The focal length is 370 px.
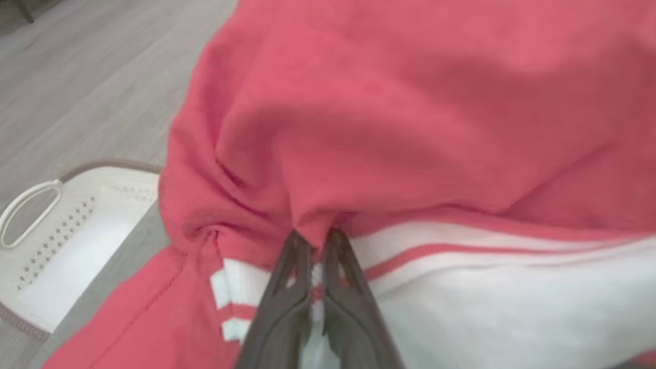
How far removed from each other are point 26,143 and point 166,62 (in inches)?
14.98

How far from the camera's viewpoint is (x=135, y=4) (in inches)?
48.09

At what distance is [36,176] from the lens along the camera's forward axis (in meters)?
0.732

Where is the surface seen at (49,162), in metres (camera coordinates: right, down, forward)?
(-0.590, -0.047, 0.760)

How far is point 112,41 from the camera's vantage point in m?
1.079

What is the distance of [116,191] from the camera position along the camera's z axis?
1.797 ft

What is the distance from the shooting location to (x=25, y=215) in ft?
1.691

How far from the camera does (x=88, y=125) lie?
2.728ft

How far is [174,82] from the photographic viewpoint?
91.3 cm

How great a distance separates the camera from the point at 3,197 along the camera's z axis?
70.4 cm

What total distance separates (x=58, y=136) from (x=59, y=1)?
2.688ft

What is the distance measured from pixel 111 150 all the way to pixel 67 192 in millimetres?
255

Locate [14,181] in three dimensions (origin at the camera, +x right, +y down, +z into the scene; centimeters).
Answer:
(-64.7, -0.7, 73.1)

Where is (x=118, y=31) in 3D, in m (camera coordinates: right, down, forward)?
(-0.629, -0.461, 1.112)

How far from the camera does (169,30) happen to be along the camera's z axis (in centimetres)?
108.9
